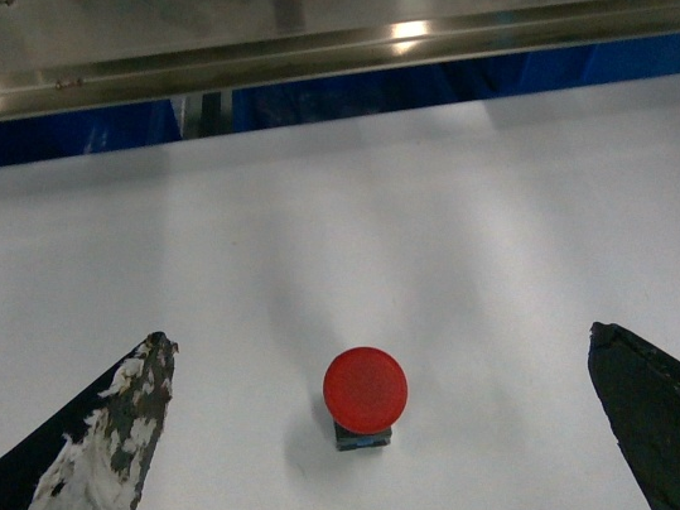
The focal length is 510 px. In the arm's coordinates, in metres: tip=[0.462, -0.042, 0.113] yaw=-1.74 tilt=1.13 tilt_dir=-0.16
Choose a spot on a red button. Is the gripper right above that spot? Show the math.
Red button: at (365, 388)
Going straight down, the gripper lands at: (377, 489)
Gap right in the image ≈ -0.004 m
Gap up in the image ≈ 0.032 m
Image right, in the arm's axes = (cos(yaw), sin(yaw)) = (cos(-1.74), sin(-1.74)) = (-0.168, -0.986)
Image up, in the arm's axes = (-sin(yaw), cos(yaw)) = (0.986, -0.168)
Move = gap right × image right + gap up × image up = -0.004 × (-0.168, -0.986) + 0.032 × (0.986, -0.168) = (0.032, -0.001) m
Goal = tip + move = (0.462, -0.042) + (0.032, -0.001) = (0.494, -0.043) m
Distance to move = √(0.032² + (-0.001)²) = 0.032 m
Lined up (within 0.02 m)? 0.032 ≥ 0.02, so no
